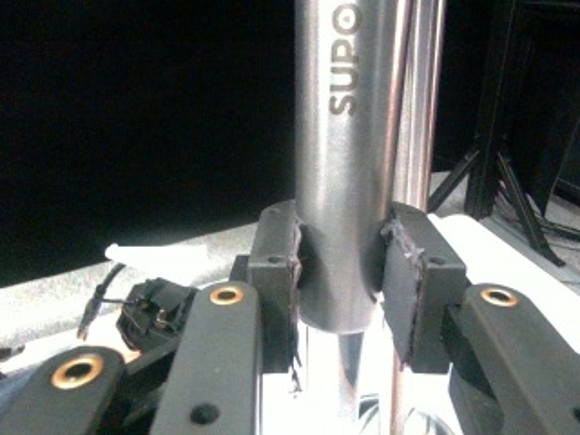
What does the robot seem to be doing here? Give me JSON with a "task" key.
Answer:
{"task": "gripping a metal cylinder"}
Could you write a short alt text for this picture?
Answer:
A robot gripper's dark jaws close around a shiny metal cylinder above a bright white surface.
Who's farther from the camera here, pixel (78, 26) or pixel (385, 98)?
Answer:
Pixel (78, 26).
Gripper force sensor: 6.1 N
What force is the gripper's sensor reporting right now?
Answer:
The gripper's force sensor is reporting 6.1 N.
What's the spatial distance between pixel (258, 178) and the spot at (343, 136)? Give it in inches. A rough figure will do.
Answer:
Approximately 50 inches.
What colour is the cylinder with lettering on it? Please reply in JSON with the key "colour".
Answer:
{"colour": "silver"}
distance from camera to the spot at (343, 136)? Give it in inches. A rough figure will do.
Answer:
Approximately 3 inches.
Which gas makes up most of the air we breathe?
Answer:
Nitrogen makes up most of the air we breathe, at about 78 percent.
